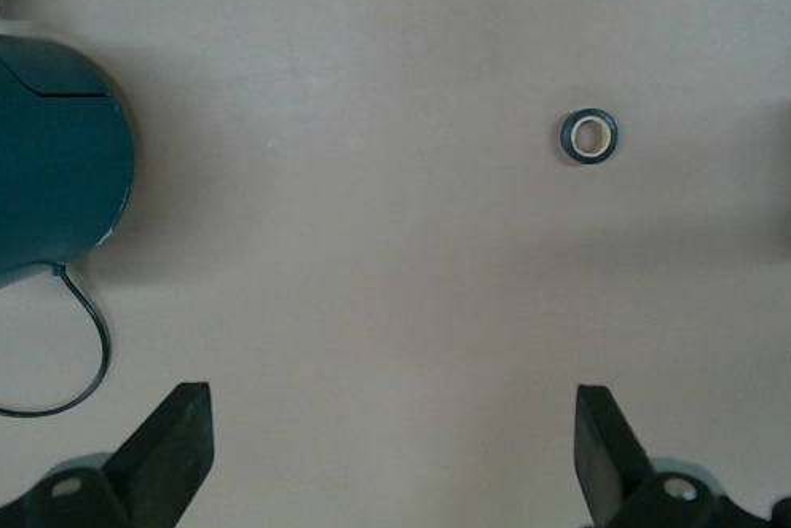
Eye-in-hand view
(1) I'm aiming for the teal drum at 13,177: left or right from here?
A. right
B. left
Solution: B
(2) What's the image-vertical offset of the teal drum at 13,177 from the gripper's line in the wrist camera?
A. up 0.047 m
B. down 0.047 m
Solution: A
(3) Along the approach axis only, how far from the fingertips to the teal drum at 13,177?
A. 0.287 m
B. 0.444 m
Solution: A
